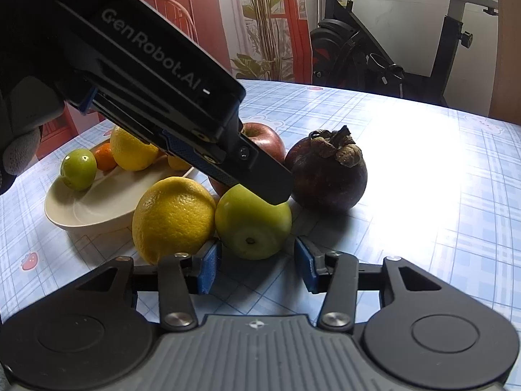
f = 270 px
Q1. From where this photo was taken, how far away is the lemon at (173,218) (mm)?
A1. 153 millimetres

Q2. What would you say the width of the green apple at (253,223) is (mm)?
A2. 44 millimetres

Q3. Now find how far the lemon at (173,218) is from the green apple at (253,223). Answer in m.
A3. 0.049 metres

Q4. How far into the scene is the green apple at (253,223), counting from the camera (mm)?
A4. 142 millimetres

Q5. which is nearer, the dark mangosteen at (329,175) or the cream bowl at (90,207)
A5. The dark mangosteen

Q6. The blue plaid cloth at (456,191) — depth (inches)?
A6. 8.6 inches

